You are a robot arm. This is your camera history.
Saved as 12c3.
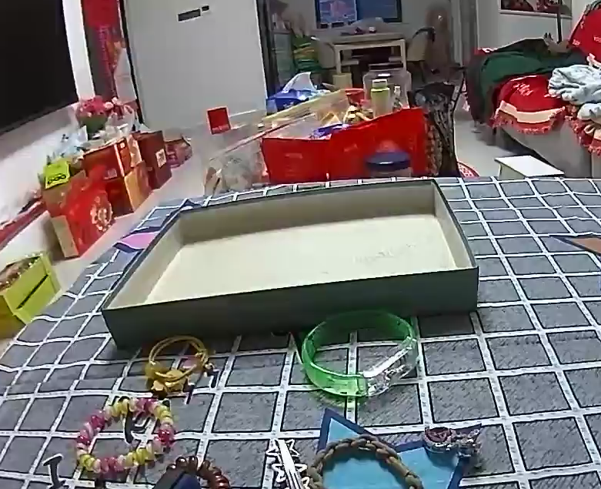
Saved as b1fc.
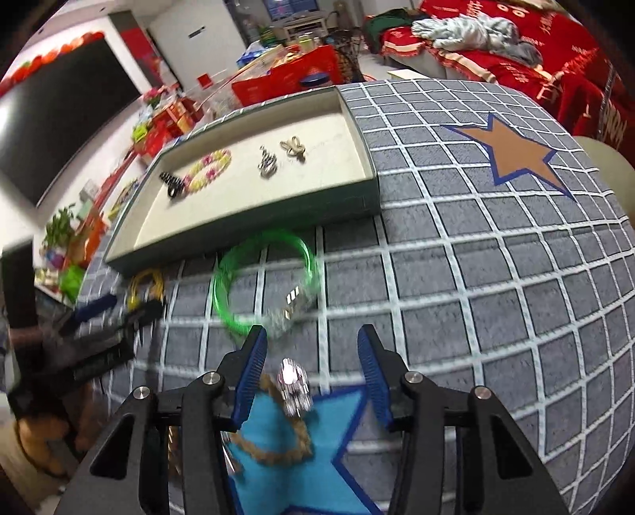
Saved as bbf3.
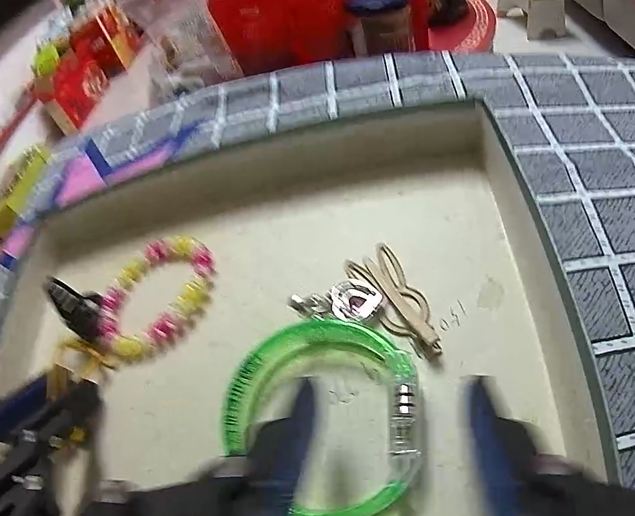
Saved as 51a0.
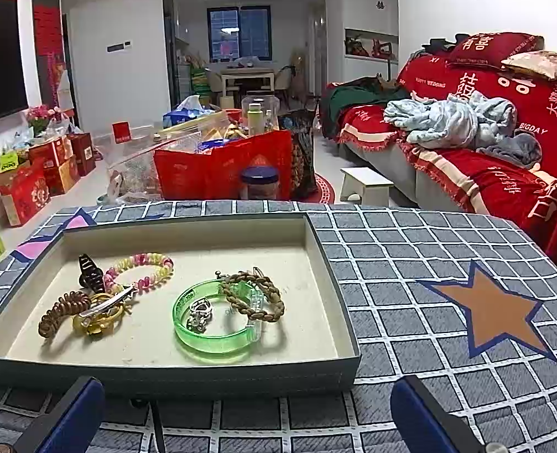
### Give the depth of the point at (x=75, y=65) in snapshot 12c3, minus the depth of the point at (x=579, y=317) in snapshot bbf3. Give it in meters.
2.88

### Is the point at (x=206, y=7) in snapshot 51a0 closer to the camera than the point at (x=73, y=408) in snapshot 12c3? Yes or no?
no

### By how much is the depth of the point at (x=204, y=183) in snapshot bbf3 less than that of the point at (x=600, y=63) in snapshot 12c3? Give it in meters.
2.02

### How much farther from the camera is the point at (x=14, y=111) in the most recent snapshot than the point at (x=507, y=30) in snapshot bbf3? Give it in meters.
0.78

